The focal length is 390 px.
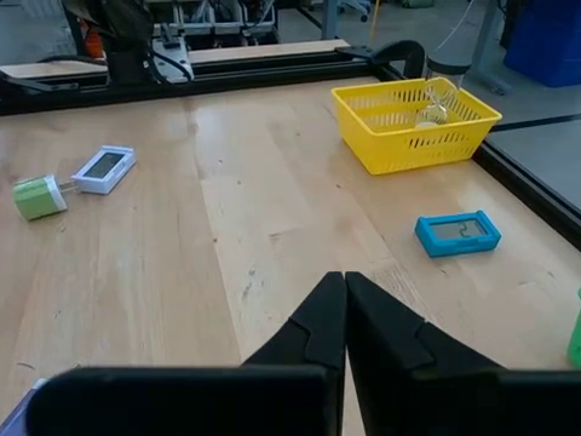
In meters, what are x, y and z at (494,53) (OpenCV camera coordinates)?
(1.582, -1.272, 2.969)

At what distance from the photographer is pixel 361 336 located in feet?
0.271

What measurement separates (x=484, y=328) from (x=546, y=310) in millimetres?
55

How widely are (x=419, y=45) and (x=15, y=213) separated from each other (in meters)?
0.582

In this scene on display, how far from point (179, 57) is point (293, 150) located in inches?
10.14

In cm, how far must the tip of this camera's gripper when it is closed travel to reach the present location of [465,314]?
21.5

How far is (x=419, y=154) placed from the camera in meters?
0.403

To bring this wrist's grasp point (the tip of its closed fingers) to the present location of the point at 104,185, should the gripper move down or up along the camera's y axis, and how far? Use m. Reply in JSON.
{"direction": "up", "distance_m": 0.050}

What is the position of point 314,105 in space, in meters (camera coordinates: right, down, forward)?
(0.033, -0.153, 0.539)

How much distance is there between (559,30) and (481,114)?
2.678 m

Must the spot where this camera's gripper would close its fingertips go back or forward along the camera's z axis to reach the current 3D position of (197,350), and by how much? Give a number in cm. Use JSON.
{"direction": "forward", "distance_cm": 15.4}

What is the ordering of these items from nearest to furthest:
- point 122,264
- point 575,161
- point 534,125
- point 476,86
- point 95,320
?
point 95,320 → point 122,264 → point 575,161 → point 534,125 → point 476,86

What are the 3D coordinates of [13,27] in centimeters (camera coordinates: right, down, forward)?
(-213.2, -147.1, 308.9)

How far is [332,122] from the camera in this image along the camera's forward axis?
50.2cm

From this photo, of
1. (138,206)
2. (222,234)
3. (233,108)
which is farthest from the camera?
(233,108)

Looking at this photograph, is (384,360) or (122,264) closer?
(384,360)

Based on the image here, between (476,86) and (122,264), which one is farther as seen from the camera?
(476,86)

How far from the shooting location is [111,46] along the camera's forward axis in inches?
19.96

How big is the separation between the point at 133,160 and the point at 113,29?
18.6cm

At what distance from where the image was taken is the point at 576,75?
8.301ft

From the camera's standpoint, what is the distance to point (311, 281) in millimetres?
306

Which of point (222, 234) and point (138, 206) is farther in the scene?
point (138, 206)

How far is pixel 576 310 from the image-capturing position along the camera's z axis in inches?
11.16

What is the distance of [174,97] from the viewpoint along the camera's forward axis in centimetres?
55.4

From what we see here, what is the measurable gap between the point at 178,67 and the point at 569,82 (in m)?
2.946

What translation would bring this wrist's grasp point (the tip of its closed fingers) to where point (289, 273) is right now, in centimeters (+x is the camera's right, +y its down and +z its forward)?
(-1.5, 2.5, 20.4)

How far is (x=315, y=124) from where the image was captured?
0.499m
